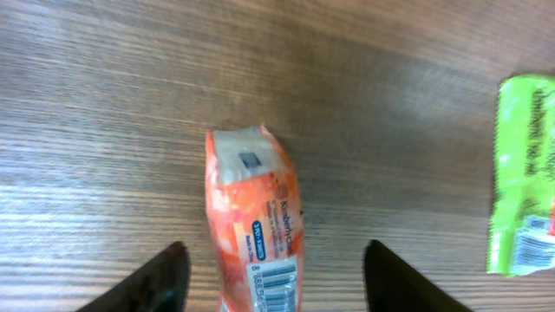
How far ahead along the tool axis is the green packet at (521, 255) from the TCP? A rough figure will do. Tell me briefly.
Something like 7 centimeters.
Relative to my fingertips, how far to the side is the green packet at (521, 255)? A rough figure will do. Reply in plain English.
16 centimeters right to line up with the green packet at (521, 255).
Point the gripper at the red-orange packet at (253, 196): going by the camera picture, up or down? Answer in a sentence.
Camera frame says up.
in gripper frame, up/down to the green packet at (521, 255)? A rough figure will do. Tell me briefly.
Approximately 7 centimeters down.
